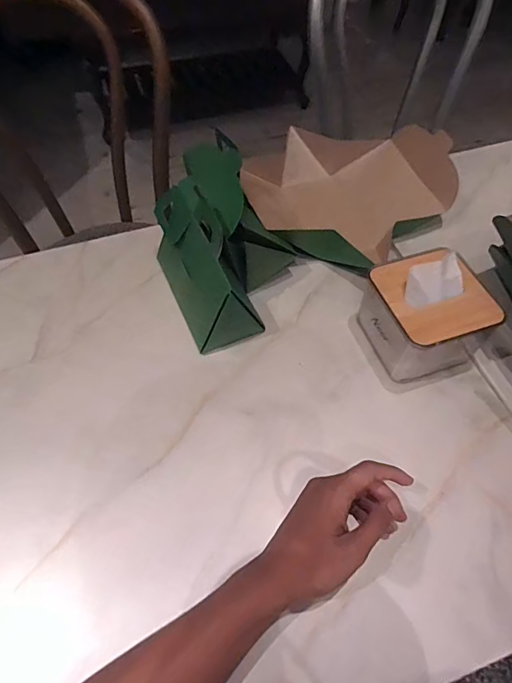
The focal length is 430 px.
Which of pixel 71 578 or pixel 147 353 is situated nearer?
pixel 71 578

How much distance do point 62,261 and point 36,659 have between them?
17.50 inches

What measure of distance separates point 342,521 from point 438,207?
18.08 inches

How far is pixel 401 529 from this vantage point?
407mm

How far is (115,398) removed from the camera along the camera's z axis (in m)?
0.487

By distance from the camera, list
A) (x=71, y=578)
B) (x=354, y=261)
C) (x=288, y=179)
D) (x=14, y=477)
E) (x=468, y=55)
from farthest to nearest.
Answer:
1. (x=468, y=55)
2. (x=288, y=179)
3. (x=354, y=261)
4. (x=14, y=477)
5. (x=71, y=578)

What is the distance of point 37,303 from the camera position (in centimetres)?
55.0

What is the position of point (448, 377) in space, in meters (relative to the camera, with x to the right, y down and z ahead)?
(0.220, 0.041, 0.494)

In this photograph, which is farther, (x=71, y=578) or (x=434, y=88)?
(x=434, y=88)

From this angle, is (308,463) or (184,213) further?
(184,213)

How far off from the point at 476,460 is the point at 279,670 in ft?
0.883

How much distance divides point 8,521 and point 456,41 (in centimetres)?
116.7

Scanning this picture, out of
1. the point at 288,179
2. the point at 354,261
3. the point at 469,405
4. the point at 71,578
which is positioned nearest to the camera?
the point at 71,578

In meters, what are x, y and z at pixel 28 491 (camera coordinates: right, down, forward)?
(-0.224, 0.148, 0.425)

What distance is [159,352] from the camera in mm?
515

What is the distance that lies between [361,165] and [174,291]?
0.365m

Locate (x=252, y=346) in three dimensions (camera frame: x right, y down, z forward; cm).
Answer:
(-0.4, 0.6, 51.5)

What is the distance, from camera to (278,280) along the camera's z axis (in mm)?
572

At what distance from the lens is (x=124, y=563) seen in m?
0.398

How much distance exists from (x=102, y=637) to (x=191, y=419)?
0.204 m

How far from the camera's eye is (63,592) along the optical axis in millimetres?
384

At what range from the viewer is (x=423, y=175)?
0.621 meters

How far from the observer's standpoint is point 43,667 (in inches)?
14.13
